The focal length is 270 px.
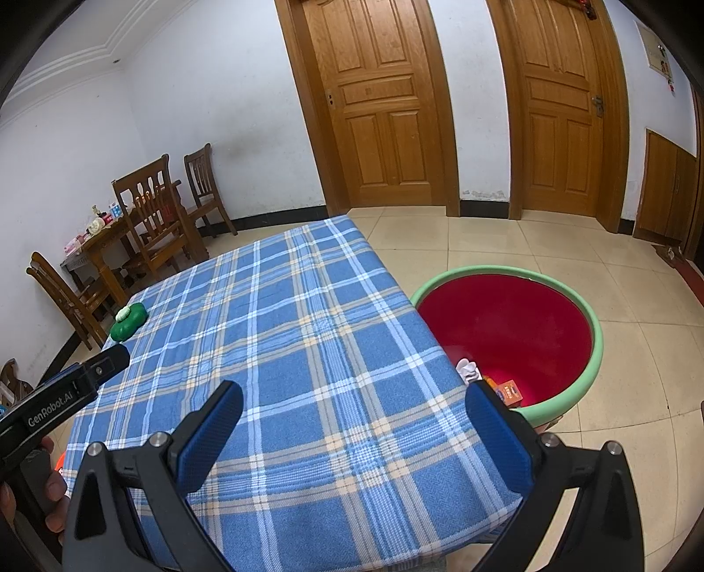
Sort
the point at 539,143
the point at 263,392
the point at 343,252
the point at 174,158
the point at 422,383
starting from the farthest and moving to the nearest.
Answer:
the point at 174,158, the point at 539,143, the point at 343,252, the point at 263,392, the point at 422,383

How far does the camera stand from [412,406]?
0.20m

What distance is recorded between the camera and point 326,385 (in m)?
0.23

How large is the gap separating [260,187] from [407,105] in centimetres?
133.2

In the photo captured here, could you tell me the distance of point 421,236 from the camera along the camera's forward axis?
157.0cm

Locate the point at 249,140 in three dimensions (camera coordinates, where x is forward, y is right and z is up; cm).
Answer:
(172.1, -82.0, 130.7)

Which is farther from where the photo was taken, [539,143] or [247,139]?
[247,139]

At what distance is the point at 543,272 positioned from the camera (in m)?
1.11

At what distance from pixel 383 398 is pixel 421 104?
1933 millimetres

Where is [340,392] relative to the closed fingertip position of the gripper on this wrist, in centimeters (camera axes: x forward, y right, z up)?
(9.3, -1.2, -3.7)

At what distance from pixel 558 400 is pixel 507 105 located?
1747 mm

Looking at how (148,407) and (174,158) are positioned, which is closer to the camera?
(148,407)

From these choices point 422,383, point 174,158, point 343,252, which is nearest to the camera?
point 422,383

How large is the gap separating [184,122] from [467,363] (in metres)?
2.77

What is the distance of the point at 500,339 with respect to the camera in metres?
0.41

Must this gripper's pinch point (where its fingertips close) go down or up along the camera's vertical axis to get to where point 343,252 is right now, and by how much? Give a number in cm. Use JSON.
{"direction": "up", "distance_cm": 11.9}

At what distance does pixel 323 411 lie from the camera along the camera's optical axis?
0.691 ft

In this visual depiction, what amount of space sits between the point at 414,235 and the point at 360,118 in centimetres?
97.8

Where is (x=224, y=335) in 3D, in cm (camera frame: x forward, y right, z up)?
(31.6, -16.4, -3.7)

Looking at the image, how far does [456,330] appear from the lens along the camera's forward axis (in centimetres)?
41.4

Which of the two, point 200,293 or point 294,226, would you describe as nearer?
point 200,293

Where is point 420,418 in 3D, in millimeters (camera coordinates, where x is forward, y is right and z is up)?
(188, 51, -85)

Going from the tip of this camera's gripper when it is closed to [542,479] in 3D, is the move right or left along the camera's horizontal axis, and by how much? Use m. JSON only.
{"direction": "right", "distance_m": 0.048}

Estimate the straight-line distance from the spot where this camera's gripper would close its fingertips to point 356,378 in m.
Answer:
0.10

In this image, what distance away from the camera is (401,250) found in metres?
1.48

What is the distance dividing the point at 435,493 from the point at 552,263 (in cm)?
147.0

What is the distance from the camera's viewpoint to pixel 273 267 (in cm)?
42.3
